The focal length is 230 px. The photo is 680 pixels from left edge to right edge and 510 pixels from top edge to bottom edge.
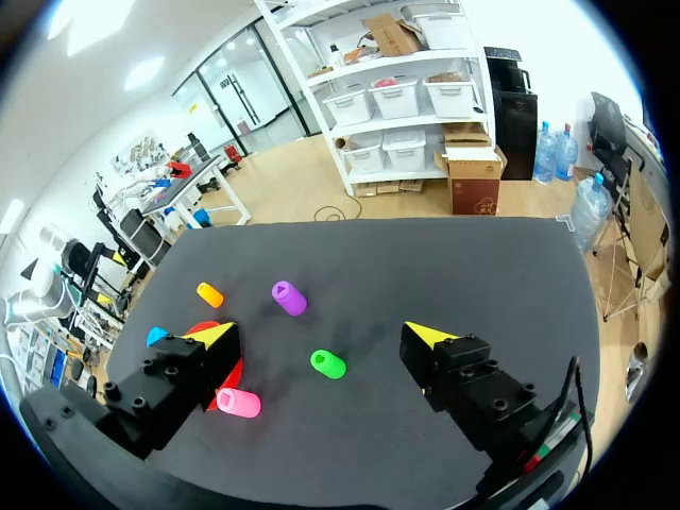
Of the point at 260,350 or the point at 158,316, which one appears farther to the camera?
the point at 158,316

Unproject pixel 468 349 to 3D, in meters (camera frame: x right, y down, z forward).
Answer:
(0.051, 0.037, 0.064)

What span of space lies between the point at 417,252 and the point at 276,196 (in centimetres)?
211.2

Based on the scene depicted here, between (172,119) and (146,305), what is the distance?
4130mm

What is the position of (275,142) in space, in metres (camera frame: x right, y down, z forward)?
(-0.900, -1.838, 3.551)

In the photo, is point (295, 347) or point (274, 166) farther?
point (274, 166)

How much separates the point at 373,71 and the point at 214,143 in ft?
11.325

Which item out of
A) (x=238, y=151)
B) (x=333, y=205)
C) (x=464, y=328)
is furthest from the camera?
(x=238, y=151)

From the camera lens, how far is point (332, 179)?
2.082 metres

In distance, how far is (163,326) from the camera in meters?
0.447

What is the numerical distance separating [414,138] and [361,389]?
5.351 feet

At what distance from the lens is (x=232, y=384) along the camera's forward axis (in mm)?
277

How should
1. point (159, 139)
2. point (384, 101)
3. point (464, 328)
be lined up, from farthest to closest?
point (159, 139) → point (384, 101) → point (464, 328)

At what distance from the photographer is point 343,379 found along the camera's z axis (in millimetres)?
250

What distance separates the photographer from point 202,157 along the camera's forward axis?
108.93 inches

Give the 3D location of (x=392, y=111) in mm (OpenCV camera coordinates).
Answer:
(430, -905, 1238)

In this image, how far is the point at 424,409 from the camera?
188 millimetres

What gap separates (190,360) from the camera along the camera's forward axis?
6.1 cm

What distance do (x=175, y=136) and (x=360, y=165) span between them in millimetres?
3581

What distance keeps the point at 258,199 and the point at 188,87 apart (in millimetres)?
2960

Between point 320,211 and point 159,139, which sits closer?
point 320,211

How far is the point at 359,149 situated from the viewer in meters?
1.553

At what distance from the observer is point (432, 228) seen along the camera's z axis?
0.356 m
